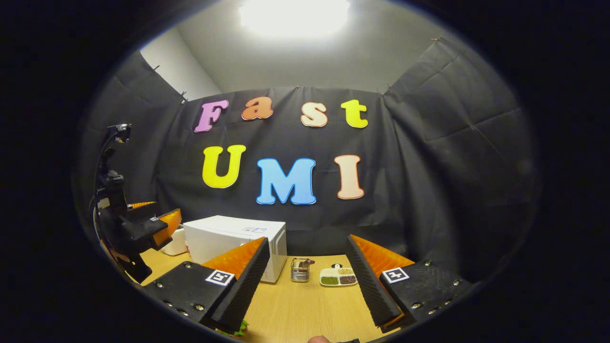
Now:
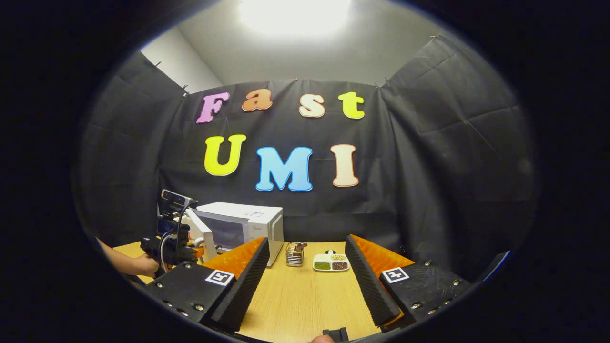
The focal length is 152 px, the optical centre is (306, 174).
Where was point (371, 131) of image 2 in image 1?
[375, 140]
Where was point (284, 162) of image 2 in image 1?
[286, 174]
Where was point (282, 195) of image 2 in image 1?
[285, 209]
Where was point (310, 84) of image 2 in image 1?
[312, 91]
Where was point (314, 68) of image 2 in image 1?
[313, 76]
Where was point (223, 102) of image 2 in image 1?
[222, 110]
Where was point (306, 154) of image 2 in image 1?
[309, 165]
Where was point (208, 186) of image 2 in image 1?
[206, 199]
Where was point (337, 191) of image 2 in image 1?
[341, 203]
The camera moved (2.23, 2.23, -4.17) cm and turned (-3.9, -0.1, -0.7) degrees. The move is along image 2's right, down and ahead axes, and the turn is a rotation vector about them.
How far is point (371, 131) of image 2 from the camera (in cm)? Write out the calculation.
Same point in image 1: (375, 140)
Lens distortion: too large to triangulate
Estimated depth ~ 97.7 cm
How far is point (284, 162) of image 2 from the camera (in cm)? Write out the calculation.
Same point in image 1: (286, 174)
Lens distortion: small
Without the rotation = (286, 174) rotated by (3.9, 0.1, 0.7) degrees = (286, 163)
Shift in x = 286 - 284 = 2 px, too small to triangulate
Estimated depth ~ 93.7 cm
